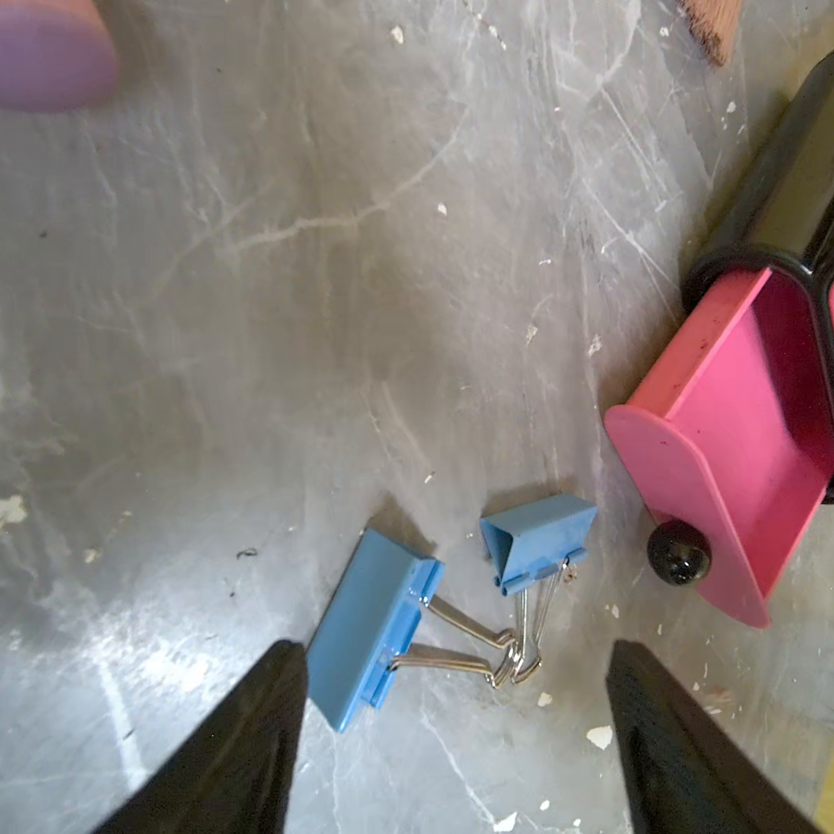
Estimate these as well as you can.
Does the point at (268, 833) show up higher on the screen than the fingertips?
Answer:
Nope
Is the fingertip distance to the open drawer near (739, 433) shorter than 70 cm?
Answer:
Yep
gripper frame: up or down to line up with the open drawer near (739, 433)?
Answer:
Down
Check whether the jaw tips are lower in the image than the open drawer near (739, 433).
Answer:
Yep
